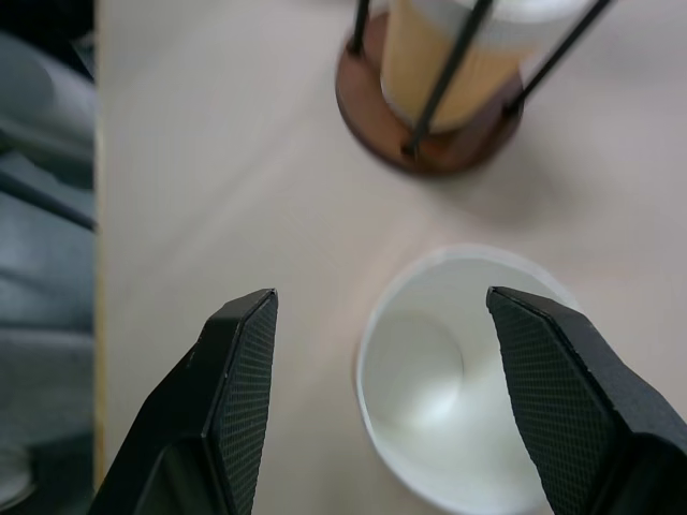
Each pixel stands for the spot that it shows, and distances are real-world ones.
The spot at pixel (114, 223) and the spot at pixel (222, 406) are 173 mm apart.
In this photo, of the spot at pixel (371, 103) and the spot at pixel (222, 406), the more distant one is the spot at pixel (371, 103).
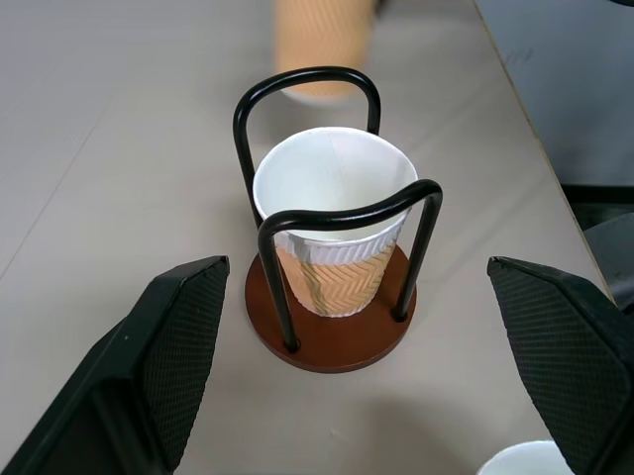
The spot at pixel (494, 234) and the spot at pixel (632, 355) are 226 mm apart.
In this photo, of the spot at pixel (632, 355) and the spot at pixel (494, 234), the more distant one is the spot at pixel (494, 234).
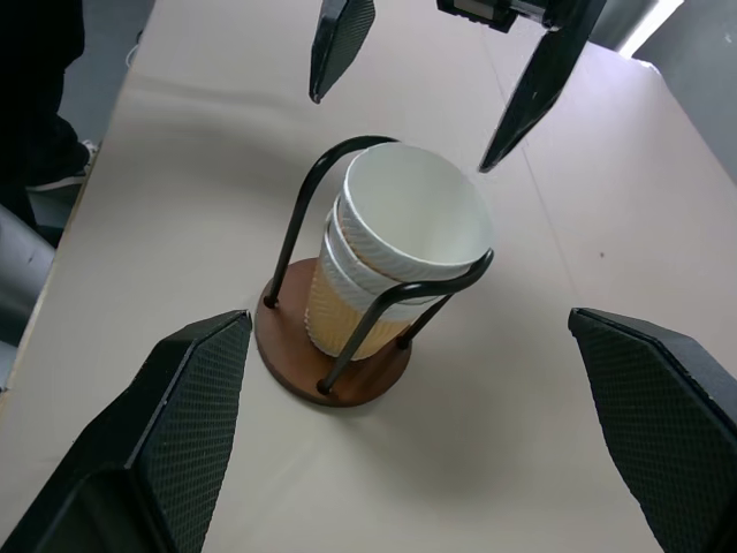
The spot at pixel (600, 131) and the spot at pixel (420, 160) are 484 mm apart.
In this photo, of the spot at pixel (198, 97) and the spot at pixel (196, 345), the more distant one is the spot at pixel (198, 97).
